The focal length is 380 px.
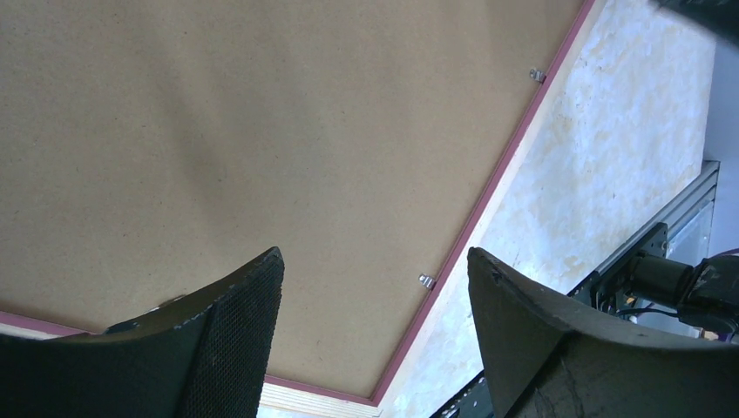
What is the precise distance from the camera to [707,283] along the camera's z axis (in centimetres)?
43.7

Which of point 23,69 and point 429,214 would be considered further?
point 429,214

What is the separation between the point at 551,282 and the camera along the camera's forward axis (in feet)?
1.407

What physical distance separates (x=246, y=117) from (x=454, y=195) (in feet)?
0.567

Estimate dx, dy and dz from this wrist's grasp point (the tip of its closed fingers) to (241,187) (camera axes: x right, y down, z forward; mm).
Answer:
(-76, -31, 63)

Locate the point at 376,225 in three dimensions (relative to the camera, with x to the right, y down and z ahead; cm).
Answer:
(0.0, 1.2, 27.0)

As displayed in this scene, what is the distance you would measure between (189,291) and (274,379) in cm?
8.9

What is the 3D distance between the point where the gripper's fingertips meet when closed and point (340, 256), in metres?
0.113

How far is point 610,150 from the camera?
1.440 feet

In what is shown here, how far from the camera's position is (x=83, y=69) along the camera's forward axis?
16.3cm

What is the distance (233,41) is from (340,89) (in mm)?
66

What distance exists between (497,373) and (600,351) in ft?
0.187

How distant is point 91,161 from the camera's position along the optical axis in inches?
6.75

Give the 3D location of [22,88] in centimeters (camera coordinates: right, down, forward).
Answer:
(-14.6, -5.0, 15.4)

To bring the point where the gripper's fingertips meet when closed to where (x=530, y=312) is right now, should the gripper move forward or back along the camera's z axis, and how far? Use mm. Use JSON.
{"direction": "back", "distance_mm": 61}

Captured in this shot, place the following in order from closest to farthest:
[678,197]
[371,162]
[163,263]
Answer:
[163,263]
[371,162]
[678,197]

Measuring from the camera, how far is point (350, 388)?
0.292 meters

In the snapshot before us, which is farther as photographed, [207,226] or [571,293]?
[571,293]

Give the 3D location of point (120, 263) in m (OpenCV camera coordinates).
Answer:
(-0.128, 0.027, 0.187)

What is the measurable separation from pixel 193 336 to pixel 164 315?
0.013 metres

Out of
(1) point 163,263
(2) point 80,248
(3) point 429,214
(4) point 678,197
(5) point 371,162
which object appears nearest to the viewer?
(2) point 80,248

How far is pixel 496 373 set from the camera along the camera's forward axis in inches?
4.44

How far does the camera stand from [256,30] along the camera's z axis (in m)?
0.198

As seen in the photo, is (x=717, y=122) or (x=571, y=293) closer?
(x=571, y=293)

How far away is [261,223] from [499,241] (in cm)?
23.0

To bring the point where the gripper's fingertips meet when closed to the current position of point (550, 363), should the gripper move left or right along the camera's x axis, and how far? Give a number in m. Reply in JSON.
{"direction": "right", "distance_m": 0.037}

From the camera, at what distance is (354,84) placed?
9.32 inches
